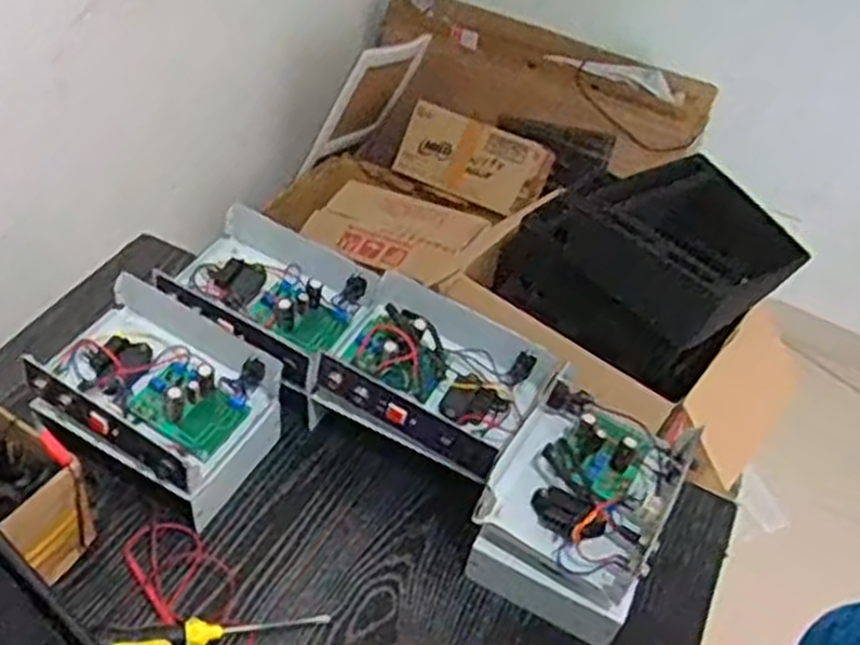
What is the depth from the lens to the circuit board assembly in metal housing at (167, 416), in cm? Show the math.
Edges: (22, 356), (229, 502)
Actual span across the line of sight ≈ 25.2 cm
Span in the image = sqrt((229 - 22)^2 + (502 - 356)^2) = 253 px
Focal length ≈ 860 px
Depth = focal length * actual span / span in the image = 860 * 25.2 / 253 = 85.7 cm
